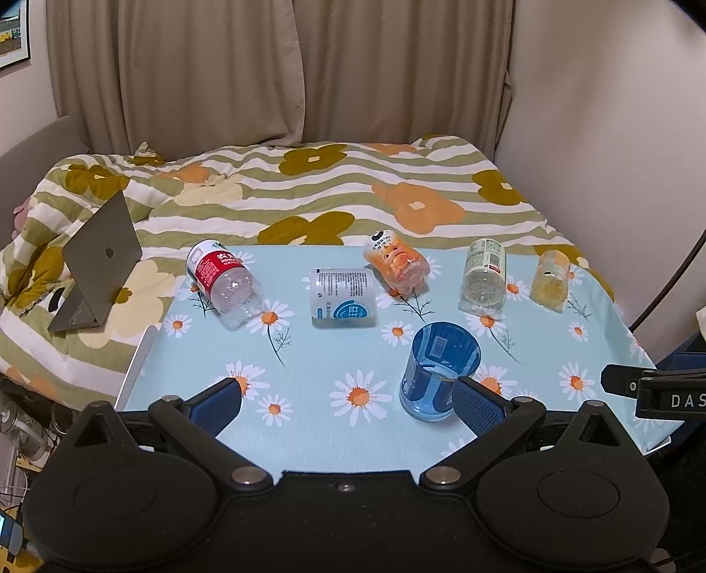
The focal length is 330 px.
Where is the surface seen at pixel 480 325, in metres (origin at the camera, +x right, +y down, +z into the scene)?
(0.177, 0.026, 0.408)

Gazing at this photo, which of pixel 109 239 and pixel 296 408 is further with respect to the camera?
pixel 109 239

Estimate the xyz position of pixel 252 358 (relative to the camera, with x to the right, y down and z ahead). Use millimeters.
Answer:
(-107, 60, 365)

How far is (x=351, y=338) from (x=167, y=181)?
37.46 inches

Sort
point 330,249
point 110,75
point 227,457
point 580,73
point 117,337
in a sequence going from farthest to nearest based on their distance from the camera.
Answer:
point 110,75
point 580,73
point 117,337
point 330,249
point 227,457

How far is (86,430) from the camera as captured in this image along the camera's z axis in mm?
67

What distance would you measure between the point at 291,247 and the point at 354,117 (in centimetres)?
115.3

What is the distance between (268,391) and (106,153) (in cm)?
167.5

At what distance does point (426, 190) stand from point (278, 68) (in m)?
0.78

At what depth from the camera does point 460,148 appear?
1229 mm

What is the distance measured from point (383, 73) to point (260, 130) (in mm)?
605

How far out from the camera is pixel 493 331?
1.319ft

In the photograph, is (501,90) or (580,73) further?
(501,90)

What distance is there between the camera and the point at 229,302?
15.10 inches

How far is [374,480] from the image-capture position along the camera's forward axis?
6.0 cm

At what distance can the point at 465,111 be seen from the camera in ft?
4.34

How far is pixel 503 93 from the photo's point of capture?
1.14 m

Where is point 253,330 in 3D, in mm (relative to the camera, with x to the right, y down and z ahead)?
(-113, 30, 393)

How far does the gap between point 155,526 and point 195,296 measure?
42.9 cm

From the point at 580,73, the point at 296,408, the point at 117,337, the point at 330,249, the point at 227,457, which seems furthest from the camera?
the point at 580,73

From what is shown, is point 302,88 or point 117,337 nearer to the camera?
point 117,337

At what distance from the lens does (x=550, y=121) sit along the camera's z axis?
3.073 feet

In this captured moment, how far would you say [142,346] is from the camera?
325 mm
